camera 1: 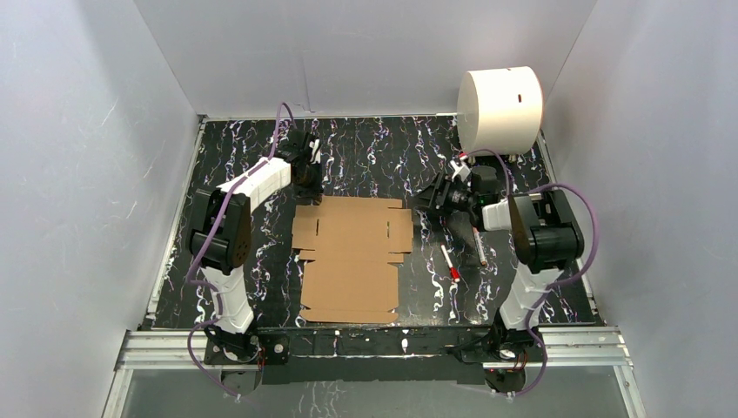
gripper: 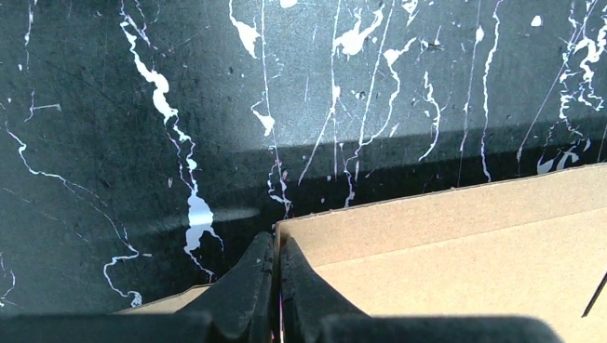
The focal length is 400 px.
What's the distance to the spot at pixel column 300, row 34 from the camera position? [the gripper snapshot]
15.6 centimetres

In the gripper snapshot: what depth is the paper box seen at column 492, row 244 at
19.3 centimetres

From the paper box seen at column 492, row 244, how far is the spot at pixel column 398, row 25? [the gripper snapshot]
10.9 centimetres

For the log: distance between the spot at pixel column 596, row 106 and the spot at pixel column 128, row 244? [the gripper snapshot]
23.1 centimetres

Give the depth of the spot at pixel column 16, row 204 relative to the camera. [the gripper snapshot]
15.2 centimetres

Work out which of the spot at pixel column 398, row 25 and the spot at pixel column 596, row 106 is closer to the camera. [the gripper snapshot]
the spot at pixel column 398, row 25

